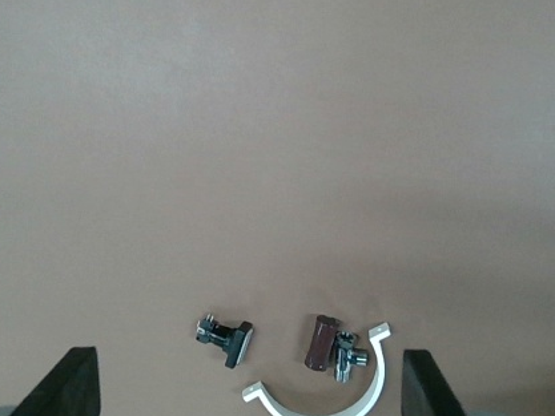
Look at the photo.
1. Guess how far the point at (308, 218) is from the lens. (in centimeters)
62.6 centimeters
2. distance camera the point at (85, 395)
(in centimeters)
14.7 centimeters
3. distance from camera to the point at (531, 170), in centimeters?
60.3 centimeters
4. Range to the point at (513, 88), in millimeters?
589 millimeters
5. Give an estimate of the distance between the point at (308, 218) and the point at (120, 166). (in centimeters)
23.7 centimeters
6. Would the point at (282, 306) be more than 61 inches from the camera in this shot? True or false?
false
